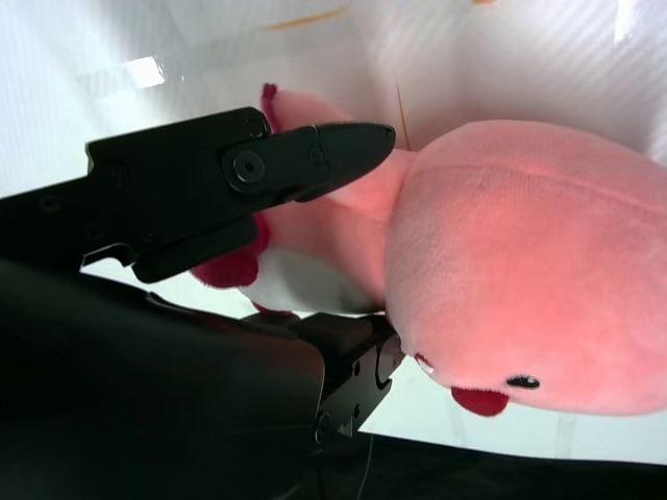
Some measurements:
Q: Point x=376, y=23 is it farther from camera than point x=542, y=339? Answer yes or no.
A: yes
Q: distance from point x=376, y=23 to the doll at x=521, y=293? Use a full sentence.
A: The 3D distance between point x=376, y=23 and the doll at x=521, y=293 comes to 11 centimeters.
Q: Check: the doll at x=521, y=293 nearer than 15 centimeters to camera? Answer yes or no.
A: yes
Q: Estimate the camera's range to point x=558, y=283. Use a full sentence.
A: The z-distance from the camera to point x=558, y=283 is 11 centimeters.
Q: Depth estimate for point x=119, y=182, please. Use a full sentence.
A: From where the picture was taken, point x=119, y=182 is about 7 centimeters away.
